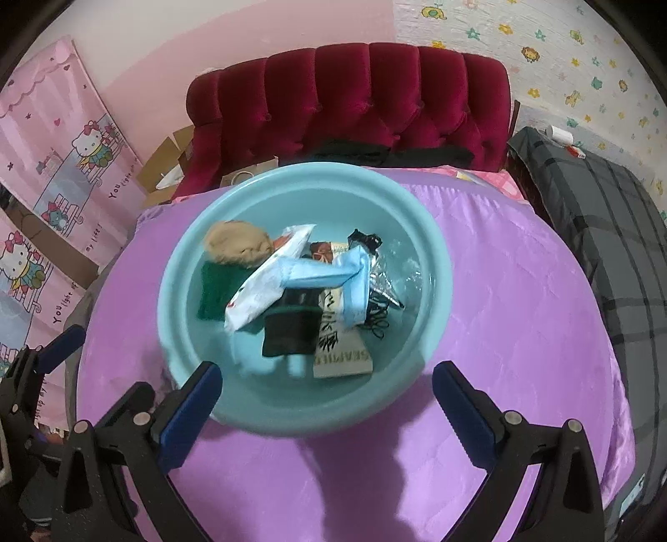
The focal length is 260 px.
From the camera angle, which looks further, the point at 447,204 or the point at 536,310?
the point at 447,204

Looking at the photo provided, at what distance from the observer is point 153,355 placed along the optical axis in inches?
11.10

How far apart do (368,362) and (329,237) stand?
6.19 inches

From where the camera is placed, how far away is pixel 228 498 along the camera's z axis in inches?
7.79

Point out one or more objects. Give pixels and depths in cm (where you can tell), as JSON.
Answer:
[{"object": "crimson tufted velvet headboard", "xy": [367, 99], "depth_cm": 69.2}, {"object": "grey plaid blanket", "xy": [604, 217]}, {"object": "dark green folded cloth", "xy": [214, 292], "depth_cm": 25.0}, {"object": "pale blue face mask", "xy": [334, 274], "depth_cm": 22.9}, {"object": "round light-blue plastic basin", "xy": [434, 266], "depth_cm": 19.2}, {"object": "black cloth", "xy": [292, 332], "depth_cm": 23.6}]

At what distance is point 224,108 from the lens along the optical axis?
0.723 meters

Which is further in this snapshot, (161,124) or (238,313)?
(161,124)

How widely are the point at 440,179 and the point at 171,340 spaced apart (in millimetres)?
410

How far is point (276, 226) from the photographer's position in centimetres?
30.4

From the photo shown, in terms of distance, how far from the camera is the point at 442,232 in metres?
0.303

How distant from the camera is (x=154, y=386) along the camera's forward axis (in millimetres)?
261

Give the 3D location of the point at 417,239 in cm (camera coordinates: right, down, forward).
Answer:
(8.0, -4.4, 21.9)

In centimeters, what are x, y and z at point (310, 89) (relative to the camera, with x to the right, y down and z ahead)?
(-6.1, -67.5, 67.3)

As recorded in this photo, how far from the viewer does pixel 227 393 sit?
186 millimetres

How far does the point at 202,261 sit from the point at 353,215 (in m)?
0.177

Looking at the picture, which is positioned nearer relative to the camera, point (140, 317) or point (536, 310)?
point (536, 310)

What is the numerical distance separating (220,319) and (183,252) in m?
0.084

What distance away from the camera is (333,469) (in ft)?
0.675
